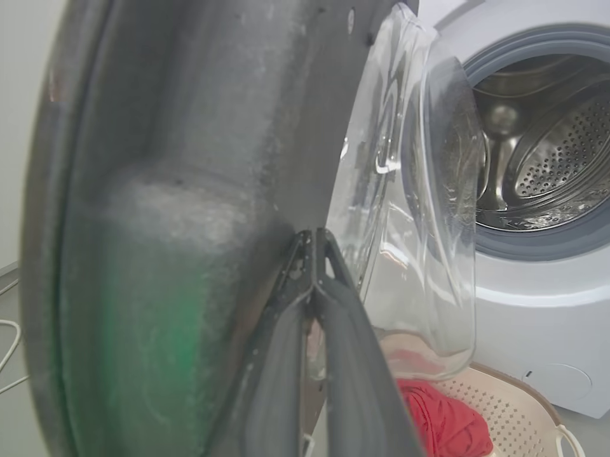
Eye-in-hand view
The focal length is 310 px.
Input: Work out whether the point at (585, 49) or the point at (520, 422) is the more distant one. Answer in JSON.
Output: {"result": "point at (520, 422)"}
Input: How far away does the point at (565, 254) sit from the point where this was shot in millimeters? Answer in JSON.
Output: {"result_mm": 475}
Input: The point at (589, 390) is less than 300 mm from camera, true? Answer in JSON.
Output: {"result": false}
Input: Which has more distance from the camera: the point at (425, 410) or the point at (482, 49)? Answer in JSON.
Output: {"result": "point at (425, 410)"}
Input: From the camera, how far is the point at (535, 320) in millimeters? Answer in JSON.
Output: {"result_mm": 526}
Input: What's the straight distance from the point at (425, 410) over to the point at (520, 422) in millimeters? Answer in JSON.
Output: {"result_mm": 171}
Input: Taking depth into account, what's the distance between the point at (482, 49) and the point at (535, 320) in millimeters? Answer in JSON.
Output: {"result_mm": 459}
